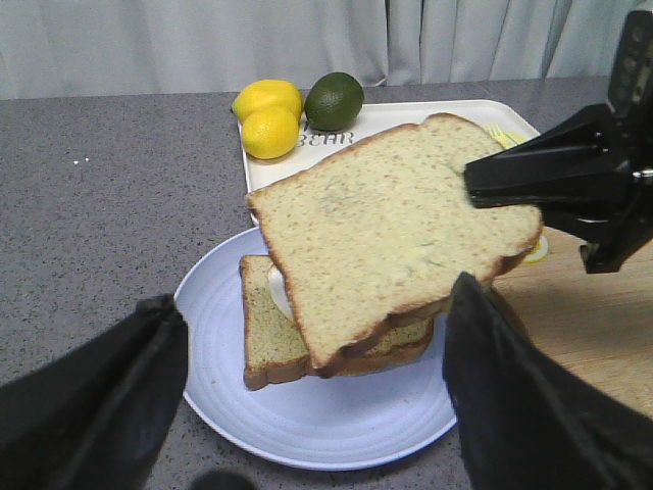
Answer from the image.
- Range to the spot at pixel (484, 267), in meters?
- Somewhere near 0.25 m.
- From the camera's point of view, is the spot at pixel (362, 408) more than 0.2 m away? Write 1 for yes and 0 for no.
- 1
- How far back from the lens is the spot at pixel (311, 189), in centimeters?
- Maybe 29 cm.
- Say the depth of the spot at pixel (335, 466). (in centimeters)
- It's about 28 cm away.
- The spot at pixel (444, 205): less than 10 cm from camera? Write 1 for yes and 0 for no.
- 0
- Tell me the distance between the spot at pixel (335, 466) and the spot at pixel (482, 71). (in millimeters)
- My estimate is 699 mm.
